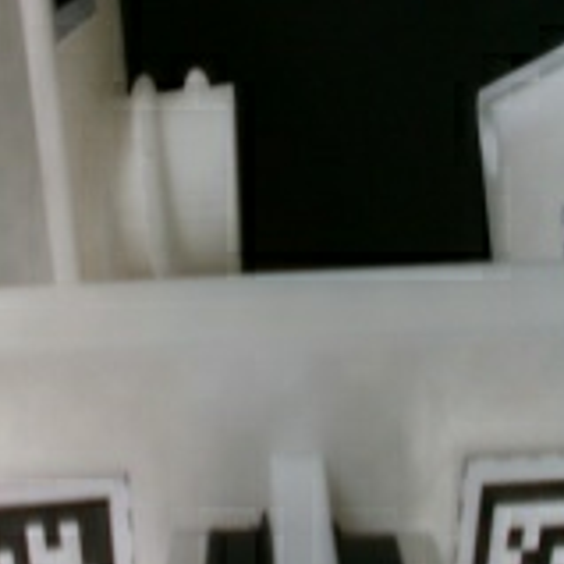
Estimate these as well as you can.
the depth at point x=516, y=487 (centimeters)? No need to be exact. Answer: about 7 cm
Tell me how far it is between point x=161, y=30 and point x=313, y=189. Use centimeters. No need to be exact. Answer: about 4 cm
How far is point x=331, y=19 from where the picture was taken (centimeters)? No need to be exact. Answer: about 13 cm
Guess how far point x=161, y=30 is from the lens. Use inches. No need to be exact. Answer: about 5 in
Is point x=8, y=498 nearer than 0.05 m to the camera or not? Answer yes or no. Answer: no
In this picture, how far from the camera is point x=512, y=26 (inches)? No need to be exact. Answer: about 5 in
